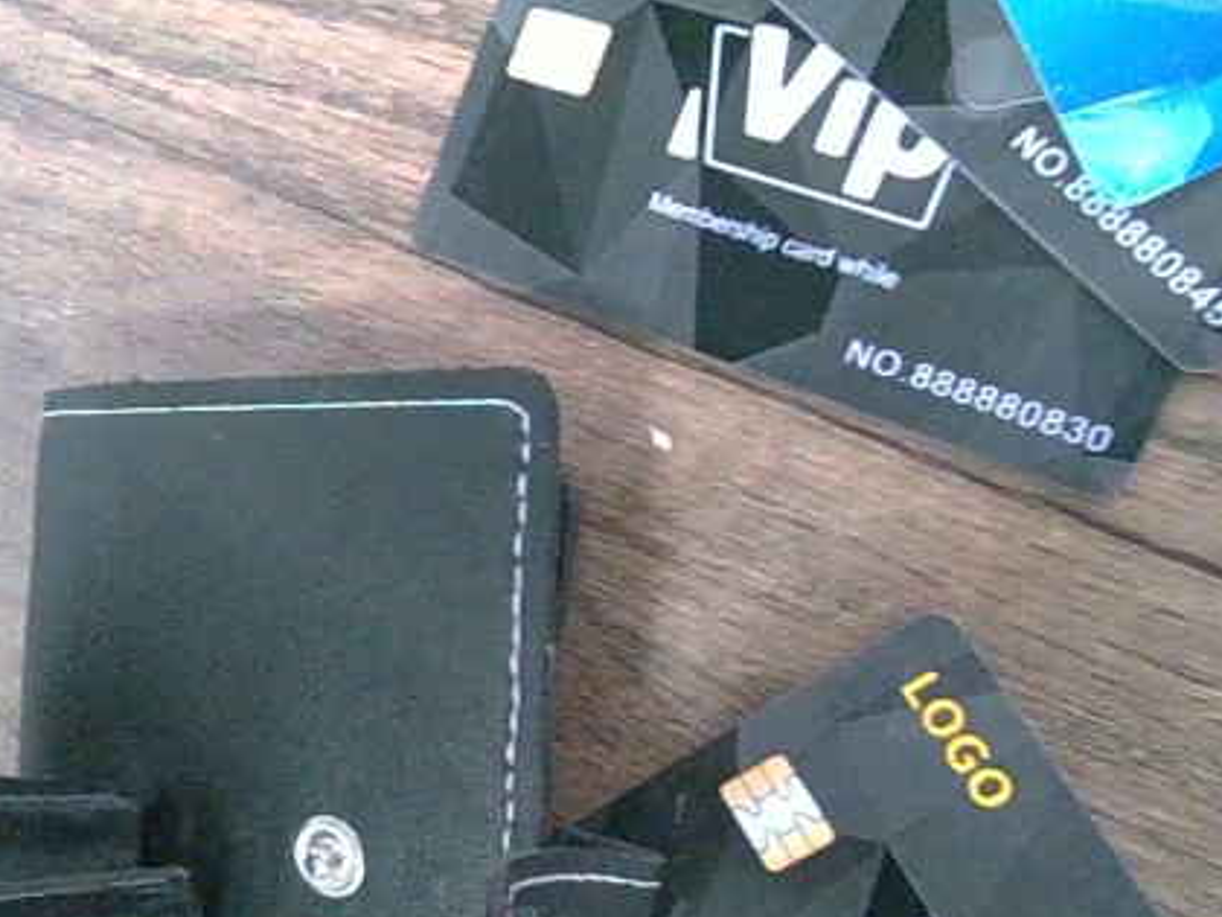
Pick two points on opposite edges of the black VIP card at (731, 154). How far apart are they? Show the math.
Actual size ≈ 7.5 cm
Edges: (478, 55), (1096, 297)
Size in pixels = √((1096 − 478)² + (297 − 55)²) = 664 px
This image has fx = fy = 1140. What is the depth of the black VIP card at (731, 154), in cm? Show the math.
Distance from the camera = focal length × actual size ÷ size in pixels = 1140 × 7.5 ÷ 664 = 12.9 cm
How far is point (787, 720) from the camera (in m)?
0.124
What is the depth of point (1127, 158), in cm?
10.9
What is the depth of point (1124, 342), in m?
0.111
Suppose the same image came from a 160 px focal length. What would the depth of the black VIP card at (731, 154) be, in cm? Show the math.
Distance from the camera = focal length × actual size ÷ size in pixels = 160 × 7.5 ÷ 664 = 1.8 cm
